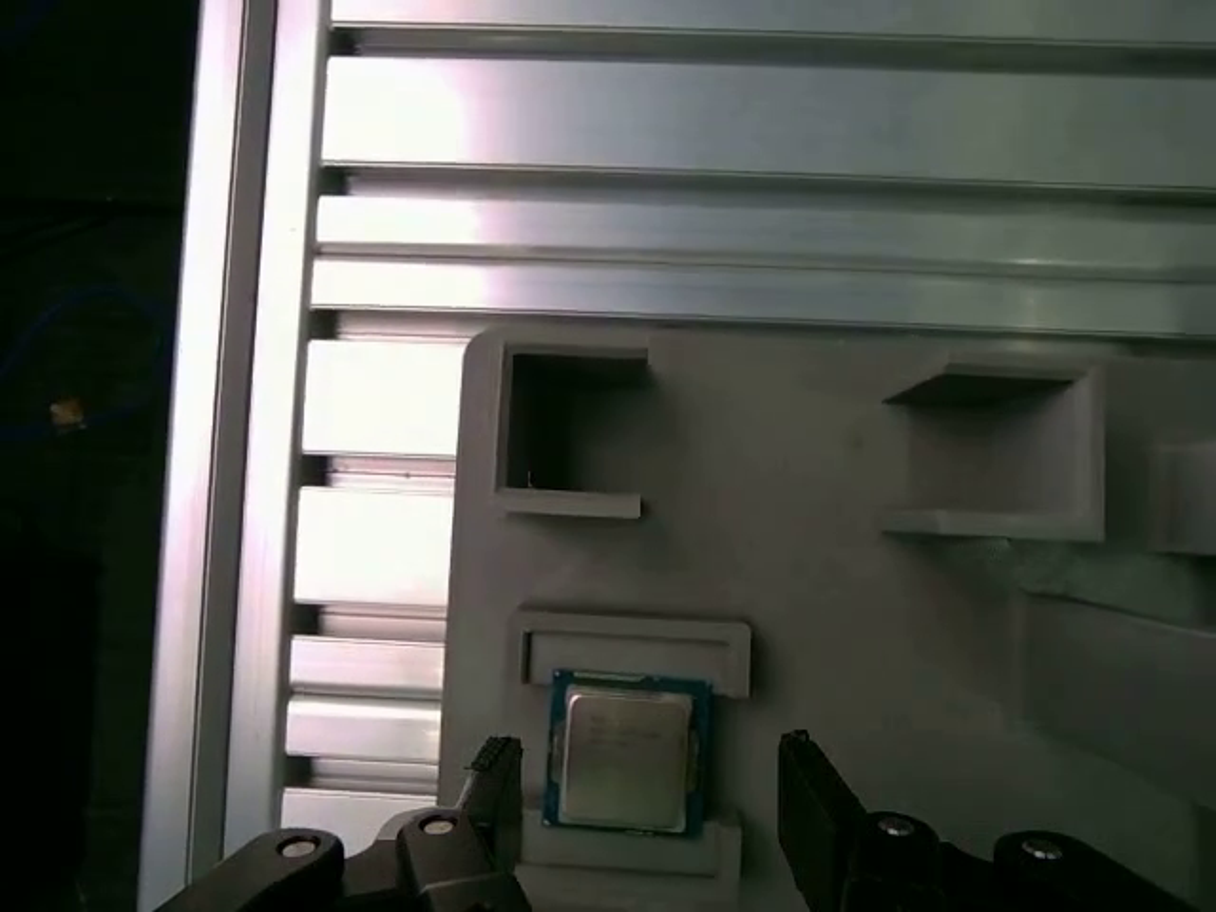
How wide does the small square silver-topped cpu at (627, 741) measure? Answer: 2.9 centimetres
